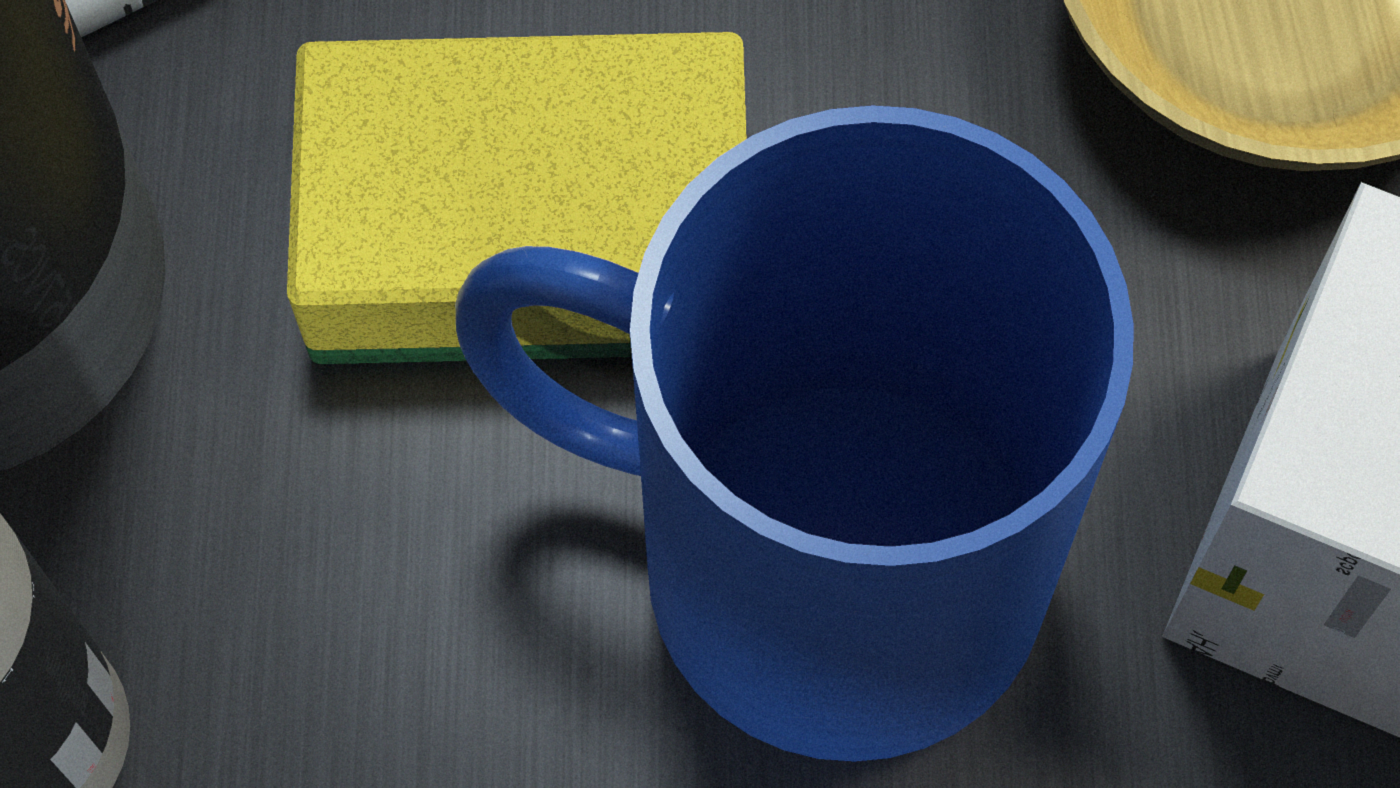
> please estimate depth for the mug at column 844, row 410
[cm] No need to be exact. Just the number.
52
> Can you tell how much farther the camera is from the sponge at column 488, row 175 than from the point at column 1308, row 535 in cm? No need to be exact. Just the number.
7
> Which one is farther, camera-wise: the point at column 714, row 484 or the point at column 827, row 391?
point at column 827, row 391
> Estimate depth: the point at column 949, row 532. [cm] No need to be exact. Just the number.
51
